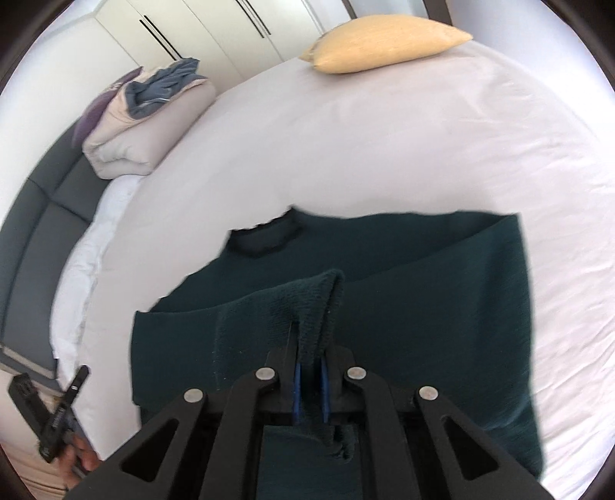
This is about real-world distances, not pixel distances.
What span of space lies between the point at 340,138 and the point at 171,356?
42.5 centimetres

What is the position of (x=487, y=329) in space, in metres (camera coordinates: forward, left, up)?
(0.135, -0.133, -0.049)

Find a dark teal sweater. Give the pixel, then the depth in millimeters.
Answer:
[423, 289], 170 millimeters

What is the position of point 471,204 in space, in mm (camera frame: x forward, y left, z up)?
(206, -174, 64)

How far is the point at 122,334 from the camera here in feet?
1.345

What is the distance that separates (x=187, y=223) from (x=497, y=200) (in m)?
0.543

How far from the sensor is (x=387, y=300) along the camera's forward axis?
0.591 feet

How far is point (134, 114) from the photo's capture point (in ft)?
2.103

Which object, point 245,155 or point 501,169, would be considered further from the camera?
point 245,155

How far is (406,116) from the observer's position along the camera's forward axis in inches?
12.67

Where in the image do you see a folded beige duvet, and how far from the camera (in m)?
[146,127], 0.728 m

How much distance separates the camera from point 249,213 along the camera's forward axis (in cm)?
37.9

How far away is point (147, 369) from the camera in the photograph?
265mm

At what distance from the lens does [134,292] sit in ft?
1.480

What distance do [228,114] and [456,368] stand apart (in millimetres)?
969

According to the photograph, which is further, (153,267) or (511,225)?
(153,267)

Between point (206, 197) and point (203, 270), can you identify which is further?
point (206, 197)

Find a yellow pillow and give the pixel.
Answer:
[384,42]

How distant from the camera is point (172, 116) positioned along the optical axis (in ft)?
2.678

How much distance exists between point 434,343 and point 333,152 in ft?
1.031
